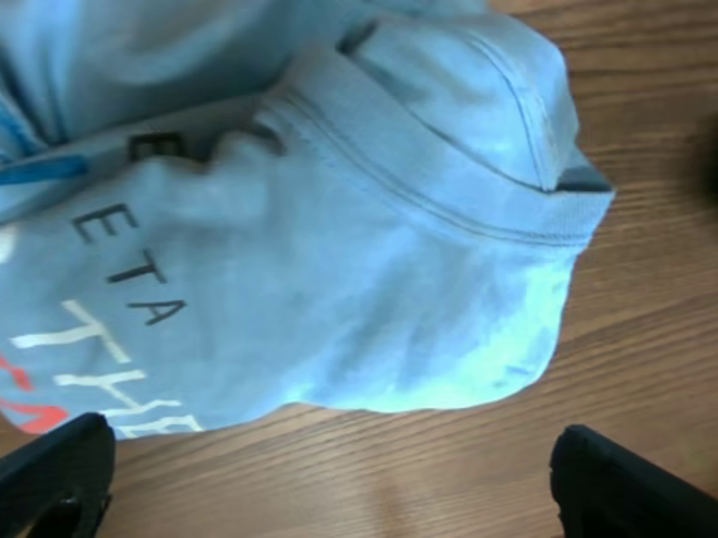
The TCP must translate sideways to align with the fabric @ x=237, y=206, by 27 mm left.
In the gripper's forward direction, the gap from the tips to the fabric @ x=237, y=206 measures 57 mm.
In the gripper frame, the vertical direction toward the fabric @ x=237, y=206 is up.
